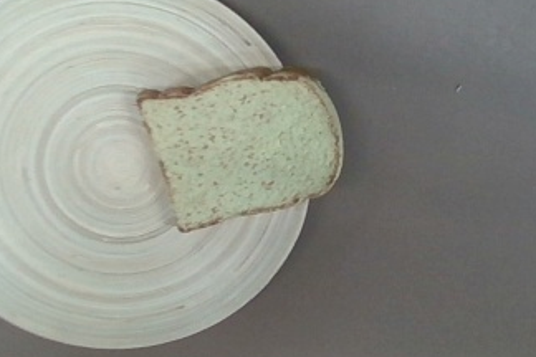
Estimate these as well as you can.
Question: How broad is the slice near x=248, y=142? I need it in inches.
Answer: 5.6

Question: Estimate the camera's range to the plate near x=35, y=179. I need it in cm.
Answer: 51.1

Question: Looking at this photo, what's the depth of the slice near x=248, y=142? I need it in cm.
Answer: 48.9

